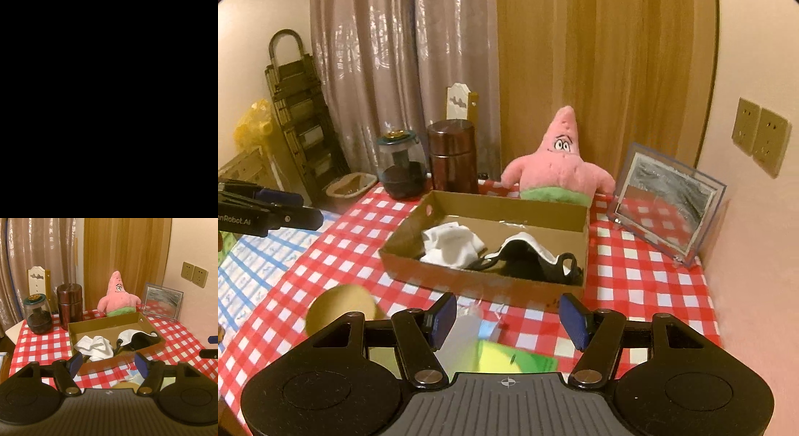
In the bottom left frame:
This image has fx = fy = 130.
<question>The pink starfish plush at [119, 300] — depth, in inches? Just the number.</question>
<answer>21.5</answer>
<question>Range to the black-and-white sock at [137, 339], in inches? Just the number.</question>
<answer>17.0</answer>
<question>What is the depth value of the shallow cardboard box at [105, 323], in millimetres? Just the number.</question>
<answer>548</answer>
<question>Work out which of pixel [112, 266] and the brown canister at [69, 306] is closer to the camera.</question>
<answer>brown canister at [69, 306]</answer>
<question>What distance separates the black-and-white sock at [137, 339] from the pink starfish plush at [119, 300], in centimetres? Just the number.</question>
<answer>20.7</answer>
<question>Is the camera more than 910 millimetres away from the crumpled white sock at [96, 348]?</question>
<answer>No</answer>
